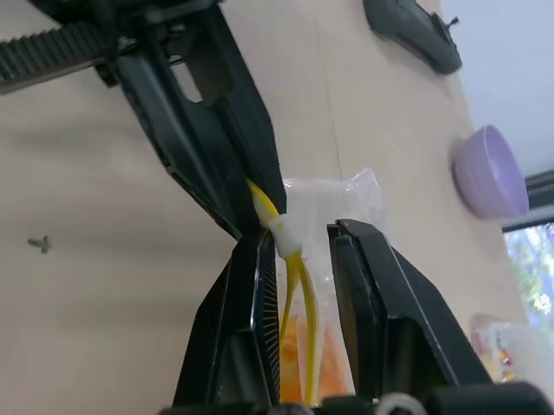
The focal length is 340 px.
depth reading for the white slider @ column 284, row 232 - 9 cm.
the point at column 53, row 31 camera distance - 9 cm.
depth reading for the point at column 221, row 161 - 9 cm.
